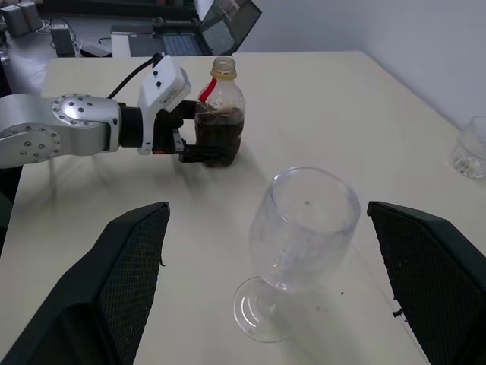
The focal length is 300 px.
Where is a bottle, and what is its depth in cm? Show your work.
Position in the image: (220, 104)
Edge pixels: (215, 166), (224, 56)
Size in the image = √((224 − 215)² + (166 − 56)²) = 110 px
Actual size ≈ 14.7 cm
Distance = focal length × actual size ÷ size in the image = 300 × 14.7 ÷ 110 = 40.1 cm
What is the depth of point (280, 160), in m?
0.467
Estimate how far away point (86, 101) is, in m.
0.322
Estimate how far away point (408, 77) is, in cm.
70.8
